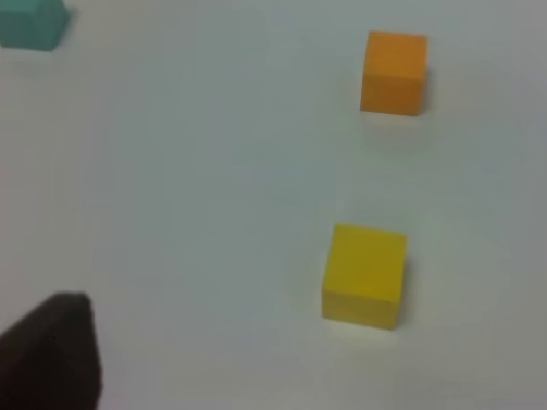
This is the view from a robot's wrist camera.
**Jaw opening for the orange block at (396, 56)?**
The orange block at (396, 56): about 41 millimetres.

